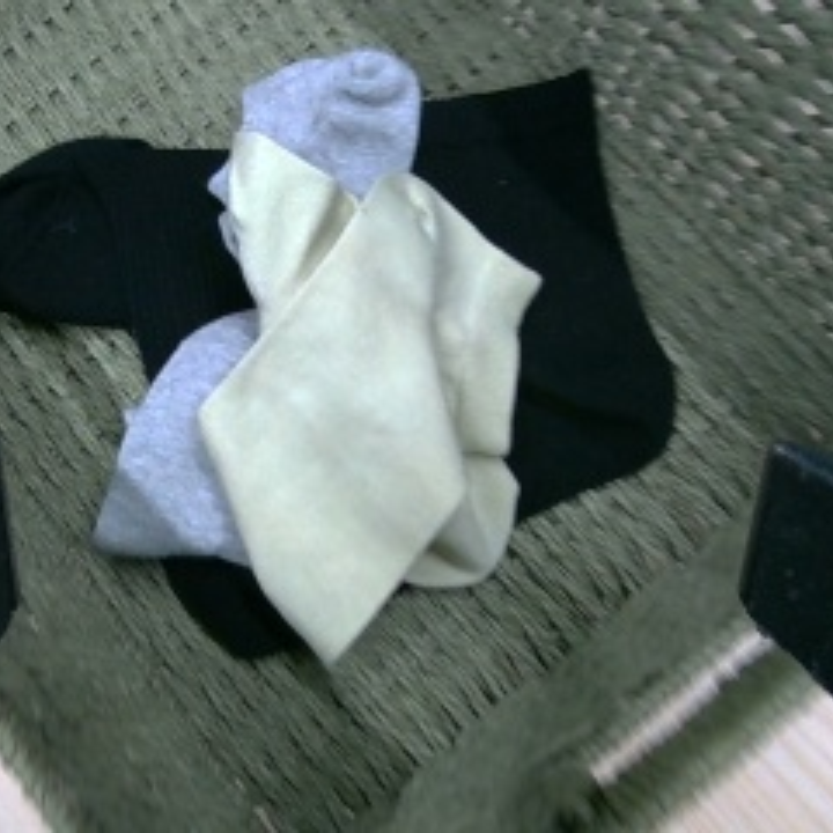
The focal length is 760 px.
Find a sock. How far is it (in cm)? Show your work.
Position in the image: (334, 105)
Endpoints: (281, 70), (415, 150)
Span in pixels = √((415 − 281)² + (150 − 70)²) = 156 px
True span ≈ 5.7 cm
Depth = focal length × true span / span in pixels = 760 × 5.7 / 156 = 27.8 cm
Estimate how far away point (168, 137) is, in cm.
29.6
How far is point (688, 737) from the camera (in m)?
0.146
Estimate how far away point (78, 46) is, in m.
0.306
